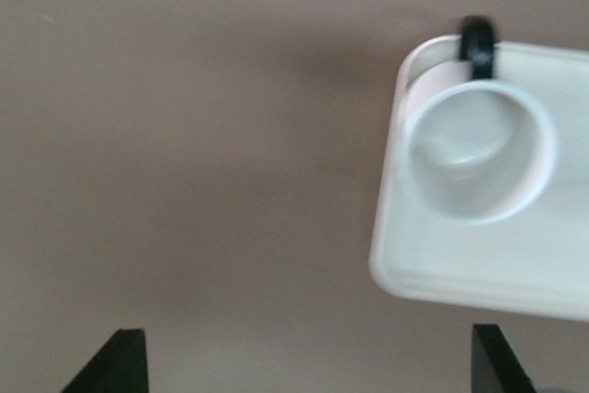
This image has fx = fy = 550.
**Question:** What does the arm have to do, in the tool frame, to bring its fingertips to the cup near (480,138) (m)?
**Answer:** Move the gripper 0.111 metres right, 0.033 metres up and 0.261 metres forward.

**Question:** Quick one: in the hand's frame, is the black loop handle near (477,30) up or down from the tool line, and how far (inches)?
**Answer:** It's 4.2 inches up.

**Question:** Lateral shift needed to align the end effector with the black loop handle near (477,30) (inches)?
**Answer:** 3.5 inches right, roughly.

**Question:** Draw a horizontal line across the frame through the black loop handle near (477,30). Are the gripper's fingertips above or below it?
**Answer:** In the frame, the gripper's fingertips are below the black loop handle near (477,30).

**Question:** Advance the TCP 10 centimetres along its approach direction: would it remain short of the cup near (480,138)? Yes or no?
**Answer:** Yes

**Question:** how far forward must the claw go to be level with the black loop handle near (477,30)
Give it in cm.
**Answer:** About 18.3 centimetres.

